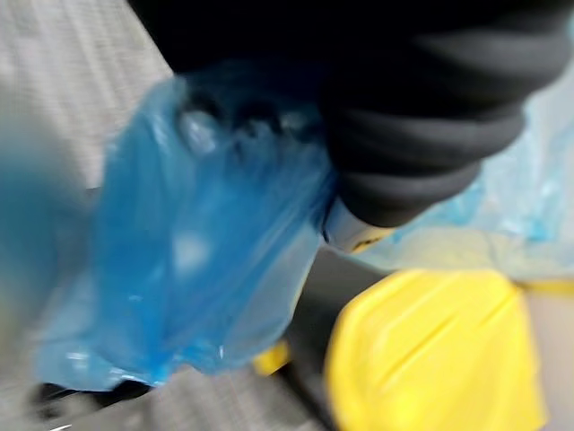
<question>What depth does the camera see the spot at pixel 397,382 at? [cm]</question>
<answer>Approximately 24.9 centimeters</answer>
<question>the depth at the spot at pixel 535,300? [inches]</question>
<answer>Approximately 15.6 inches</answer>
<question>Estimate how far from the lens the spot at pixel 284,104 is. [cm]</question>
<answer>Approximately 8.1 centimeters</answer>
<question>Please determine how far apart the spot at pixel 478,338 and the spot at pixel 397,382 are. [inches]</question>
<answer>Approximately 5.6 inches</answer>
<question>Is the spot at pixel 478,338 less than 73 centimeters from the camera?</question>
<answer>Yes</answer>
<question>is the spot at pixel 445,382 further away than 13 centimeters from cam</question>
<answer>Yes</answer>
